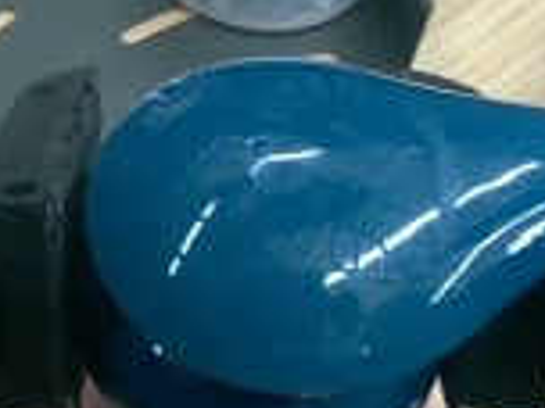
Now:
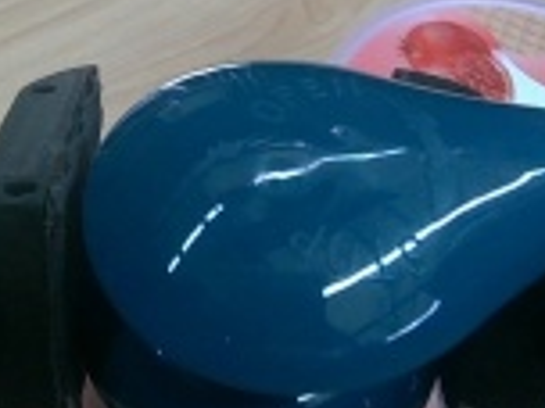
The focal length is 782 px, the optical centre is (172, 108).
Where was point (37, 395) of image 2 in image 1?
on the gripper
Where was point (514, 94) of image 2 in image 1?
out of view
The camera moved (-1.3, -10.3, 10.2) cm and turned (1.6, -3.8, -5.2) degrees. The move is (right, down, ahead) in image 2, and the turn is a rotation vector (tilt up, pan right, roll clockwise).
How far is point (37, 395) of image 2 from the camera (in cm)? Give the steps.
Match in image 1: it moves with the camera, so can't triangulate
Depth: about 7.8 cm
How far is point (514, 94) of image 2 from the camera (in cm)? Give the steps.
Match in image 1: out of view, so can't triangulate
Depth: about 17.8 cm
